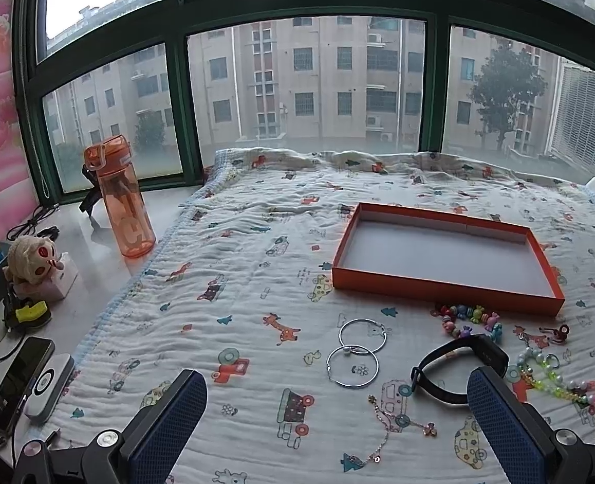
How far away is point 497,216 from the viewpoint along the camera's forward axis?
0.523 m

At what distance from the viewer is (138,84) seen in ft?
2.340

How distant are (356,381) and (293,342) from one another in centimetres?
8.0

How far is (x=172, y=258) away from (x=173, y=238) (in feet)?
0.193

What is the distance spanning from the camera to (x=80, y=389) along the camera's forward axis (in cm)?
27.2

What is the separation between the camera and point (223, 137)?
783 mm

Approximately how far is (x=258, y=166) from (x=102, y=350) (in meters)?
0.534

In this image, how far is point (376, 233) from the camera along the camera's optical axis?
0.489 meters

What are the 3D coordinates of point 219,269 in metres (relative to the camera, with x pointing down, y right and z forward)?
(0.038, -0.113, 0.443)

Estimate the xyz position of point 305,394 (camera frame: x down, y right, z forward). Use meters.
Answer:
(0.136, 0.005, 0.261)

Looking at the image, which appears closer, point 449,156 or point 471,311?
point 471,311

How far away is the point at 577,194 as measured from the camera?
1.887 ft

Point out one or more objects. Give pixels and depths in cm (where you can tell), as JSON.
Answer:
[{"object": "phone", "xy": [19, 391]}, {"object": "empty orange tray", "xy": [447, 291], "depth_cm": 33.2}, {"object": "thin chain", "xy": [386, 434]}, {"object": "colourful bead bracelet", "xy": [471, 318]}, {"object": "plush toy", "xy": [37, 255]}, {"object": "orange bottle", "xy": [124, 201], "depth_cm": 48.6}]

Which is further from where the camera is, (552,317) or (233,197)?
(233,197)

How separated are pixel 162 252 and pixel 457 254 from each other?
47.1 cm

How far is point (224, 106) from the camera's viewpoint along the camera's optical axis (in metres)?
0.741

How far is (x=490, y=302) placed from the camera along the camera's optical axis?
31.8 cm

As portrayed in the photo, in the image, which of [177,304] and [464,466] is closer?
[464,466]
